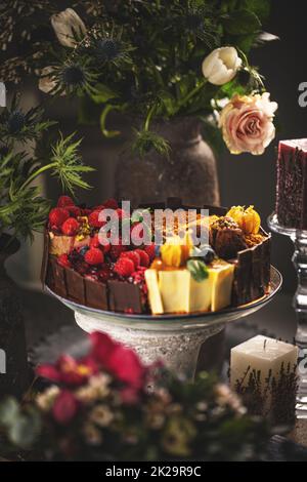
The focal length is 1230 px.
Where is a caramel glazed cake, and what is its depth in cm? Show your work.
Position in the image: (157, 264)
Edges: (44, 259), (269, 266)
Size in the image = sqrt((269 - 44)**2 + (266 - 259)**2) = 225 px
True size ~ 23.8 cm
Depth = focal length * true size / size in the image = 1230 * 23.8 / 225 = 130.1 cm
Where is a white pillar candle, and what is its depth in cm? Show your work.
Position in the image: (261, 359)
Edges: (230, 367), (297, 350)
Size in the image = sqrt((297 - 230)**2 + (367 - 350)**2) = 69 px
True size ~ 7.9 cm
Depth = focal length * true size / size in the image = 1230 * 7.9 / 69 = 140.8 cm
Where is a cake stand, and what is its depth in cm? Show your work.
Position in the image: (167, 328)
Edges: (85, 330), (275, 293)
Size in the image = sqrt((275 - 85)**2 + (330 - 293)**2) = 194 px
True size ~ 20.6 cm
Depth = focal length * true size / size in the image = 1230 * 20.6 / 194 = 130.6 cm
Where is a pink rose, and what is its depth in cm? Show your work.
Position in the image: (248, 123)
Edges: (236, 153), (259, 94)
Size in the image = sqrt((259 - 236)**2 + (153 - 94)**2) = 63 px
True size ~ 7.6 cm
Depth = focal length * true size / size in the image = 1230 * 7.6 / 63 = 148.4 cm
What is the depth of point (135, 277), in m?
1.27
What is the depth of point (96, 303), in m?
1.28
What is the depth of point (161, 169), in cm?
161.0
